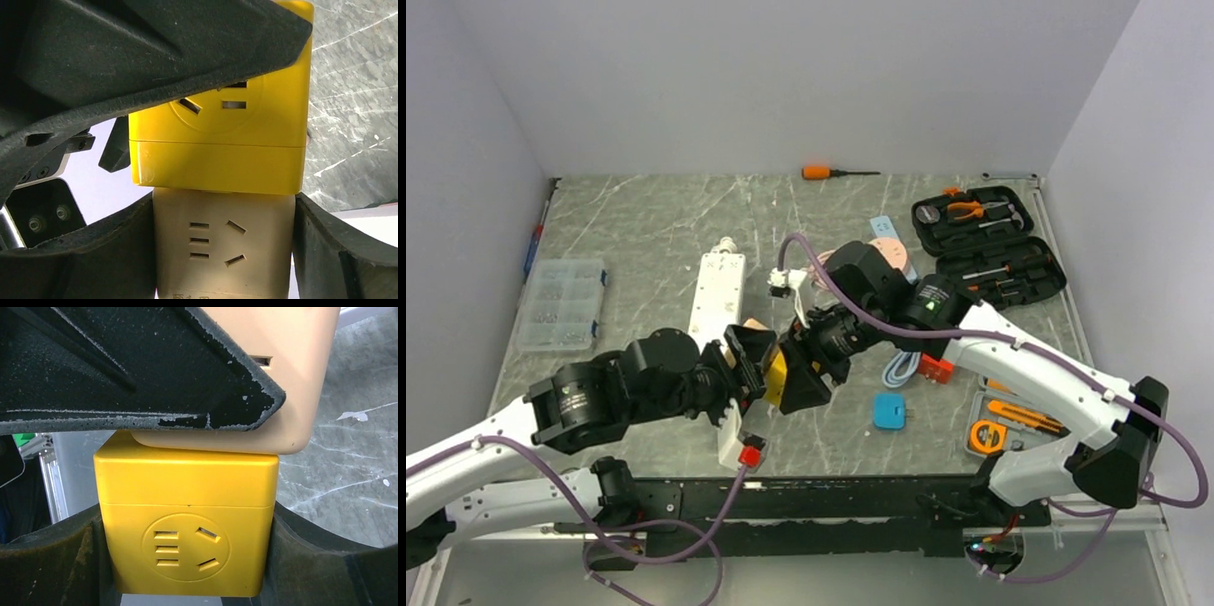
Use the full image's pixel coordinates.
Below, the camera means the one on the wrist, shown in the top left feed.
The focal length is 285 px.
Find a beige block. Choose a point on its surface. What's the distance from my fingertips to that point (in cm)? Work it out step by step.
Where the fingertips would meet: pixel (230, 192), depth ≈ 14.9 cm
Beige block: pixel (224, 223), depth ≈ 10.6 cm
Ahead = object depth − fingertip depth = 10.6 − 14.9 = -4.3 cm
Right of the fingertips ≈ -0.1 cm
Down from the fingertips ≈ 0.7 cm
Straight-line distance = √(ahead² + right² + down²) = √((-4.3)² + (-0.1)² + 0.7²) = 4.4 cm
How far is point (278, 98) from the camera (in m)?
0.088
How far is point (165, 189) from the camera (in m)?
0.107
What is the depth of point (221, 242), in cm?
10.8
